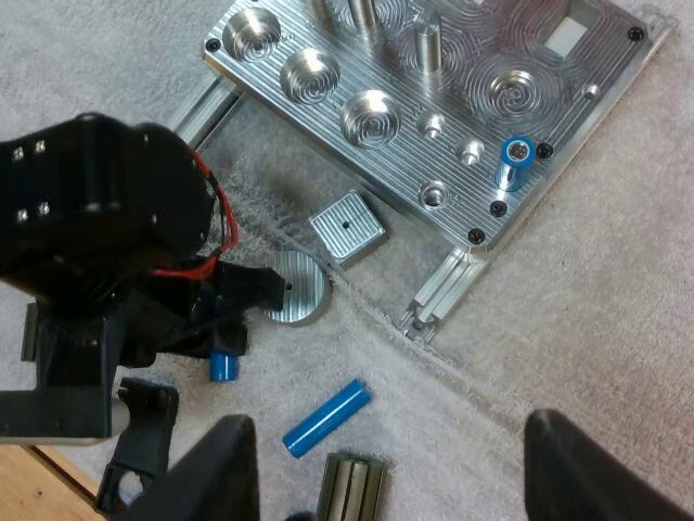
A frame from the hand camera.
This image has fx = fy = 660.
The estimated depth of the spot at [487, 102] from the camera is seventeen inches.
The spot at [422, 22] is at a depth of fifteen inches.
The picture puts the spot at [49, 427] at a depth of twelve inches.
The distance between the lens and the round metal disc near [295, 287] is eighteen inches.
